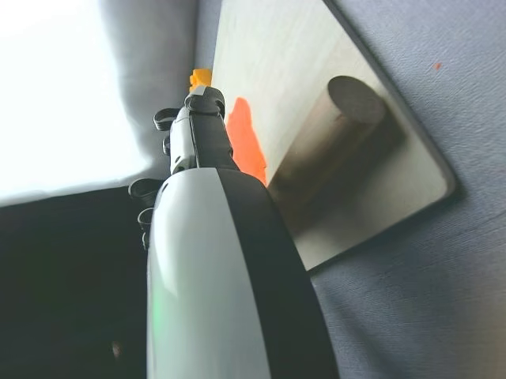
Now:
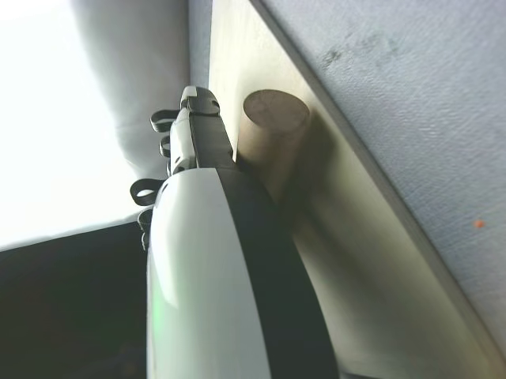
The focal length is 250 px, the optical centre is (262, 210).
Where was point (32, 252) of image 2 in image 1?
[25, 208]
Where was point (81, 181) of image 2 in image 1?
[80, 135]
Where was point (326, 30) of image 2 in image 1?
out of view
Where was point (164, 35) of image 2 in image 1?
out of view
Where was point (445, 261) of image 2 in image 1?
[413, 109]
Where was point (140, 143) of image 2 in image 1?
[141, 97]
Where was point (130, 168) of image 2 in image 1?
[130, 124]
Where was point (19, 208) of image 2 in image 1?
[16, 159]
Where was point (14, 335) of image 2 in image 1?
[4, 293]
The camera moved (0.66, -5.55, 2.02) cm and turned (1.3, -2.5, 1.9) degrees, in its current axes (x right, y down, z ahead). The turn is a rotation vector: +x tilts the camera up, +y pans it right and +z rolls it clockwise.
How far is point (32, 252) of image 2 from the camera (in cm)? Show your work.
Match in image 1: (25, 208)
Lens distortion: too large to triangulate
Estimated depth ≈ 44.2 cm
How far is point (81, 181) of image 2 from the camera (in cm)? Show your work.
Match in image 1: (80, 135)
Lens distortion: too large to triangulate
Estimated depth ≈ 37.0 cm
